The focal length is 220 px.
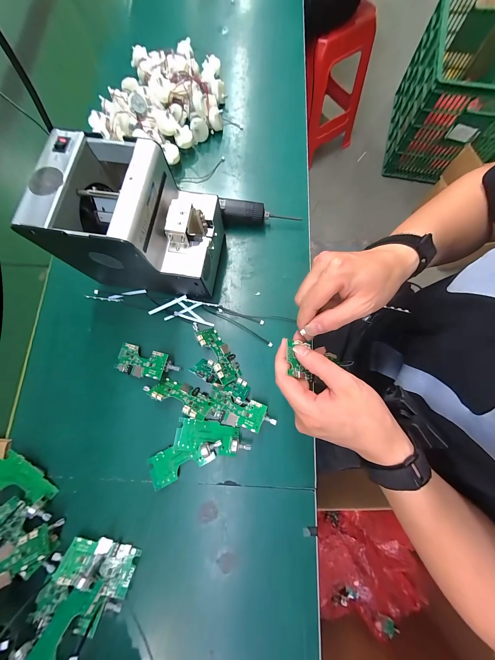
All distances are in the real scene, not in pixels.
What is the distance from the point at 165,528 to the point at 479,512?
1.184 feet

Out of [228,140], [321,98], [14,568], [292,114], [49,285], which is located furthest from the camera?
[321,98]

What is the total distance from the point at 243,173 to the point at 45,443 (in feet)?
1.768

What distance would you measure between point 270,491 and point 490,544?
21.5cm

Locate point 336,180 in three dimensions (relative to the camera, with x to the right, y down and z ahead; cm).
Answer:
(51.7, -86.3, 123.3)

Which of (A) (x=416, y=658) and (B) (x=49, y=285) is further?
(A) (x=416, y=658)

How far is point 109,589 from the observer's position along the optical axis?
253 mm

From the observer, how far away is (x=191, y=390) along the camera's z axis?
31.5cm

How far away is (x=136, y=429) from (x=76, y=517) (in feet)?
0.389

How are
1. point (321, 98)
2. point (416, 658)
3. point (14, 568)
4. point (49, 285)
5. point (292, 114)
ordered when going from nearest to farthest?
1. point (14, 568)
2. point (49, 285)
3. point (292, 114)
4. point (416, 658)
5. point (321, 98)

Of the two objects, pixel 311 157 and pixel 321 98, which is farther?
pixel 311 157

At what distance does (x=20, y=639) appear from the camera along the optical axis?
24.2 centimetres

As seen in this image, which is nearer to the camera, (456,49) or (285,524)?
(285,524)

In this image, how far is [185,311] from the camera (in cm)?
34.4

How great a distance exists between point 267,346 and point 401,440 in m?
0.189

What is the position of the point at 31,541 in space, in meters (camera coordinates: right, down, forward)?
(-0.250, 0.246, 0.257)

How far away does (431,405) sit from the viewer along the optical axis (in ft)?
0.790

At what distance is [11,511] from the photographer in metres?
0.275

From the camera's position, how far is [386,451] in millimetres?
197

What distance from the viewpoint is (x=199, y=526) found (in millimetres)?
286

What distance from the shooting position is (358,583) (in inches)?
30.14

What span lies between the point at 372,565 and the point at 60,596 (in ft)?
3.217

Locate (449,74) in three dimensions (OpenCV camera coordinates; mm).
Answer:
(1137, -1435, 1182)
